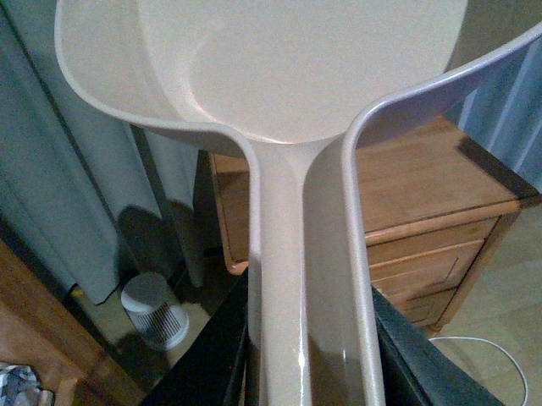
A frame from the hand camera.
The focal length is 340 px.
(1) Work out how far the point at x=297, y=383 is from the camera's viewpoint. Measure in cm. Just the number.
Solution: 7.4
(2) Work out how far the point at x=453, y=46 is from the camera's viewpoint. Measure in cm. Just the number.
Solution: 15.5
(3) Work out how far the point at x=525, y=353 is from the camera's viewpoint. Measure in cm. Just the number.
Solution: 79.4
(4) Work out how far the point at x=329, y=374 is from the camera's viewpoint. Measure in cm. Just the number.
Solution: 7.5
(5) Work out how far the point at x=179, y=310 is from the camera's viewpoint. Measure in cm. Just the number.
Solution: 85.7
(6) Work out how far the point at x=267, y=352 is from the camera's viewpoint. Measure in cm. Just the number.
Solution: 7.4
